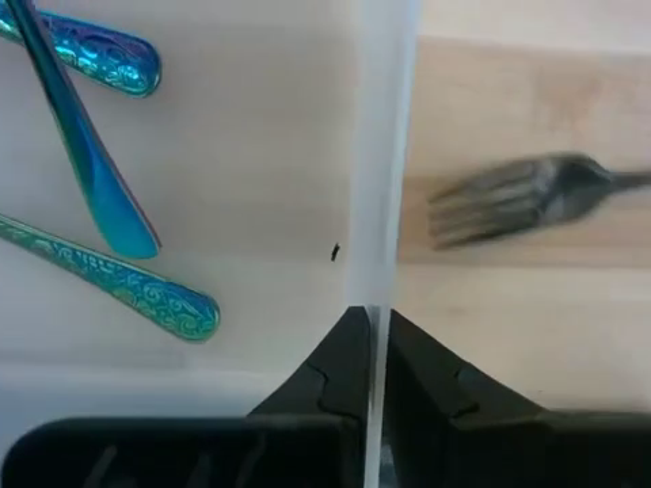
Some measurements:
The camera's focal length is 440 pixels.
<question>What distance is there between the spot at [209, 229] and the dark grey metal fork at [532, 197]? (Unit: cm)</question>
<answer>Around 11.8 cm, point to point.</answer>
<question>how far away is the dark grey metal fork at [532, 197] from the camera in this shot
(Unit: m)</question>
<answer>About 0.158 m.</answer>
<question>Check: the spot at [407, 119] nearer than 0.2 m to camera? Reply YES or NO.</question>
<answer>YES.</answer>
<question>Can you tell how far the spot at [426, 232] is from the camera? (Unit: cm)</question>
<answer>About 16.2 cm from the camera.</answer>
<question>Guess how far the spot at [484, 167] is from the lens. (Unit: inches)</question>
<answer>Roughly 6.1 in from the viewpoint.</answer>
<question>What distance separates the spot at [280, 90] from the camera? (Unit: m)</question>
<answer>Roughly 0.146 m from the viewpoint.</answer>
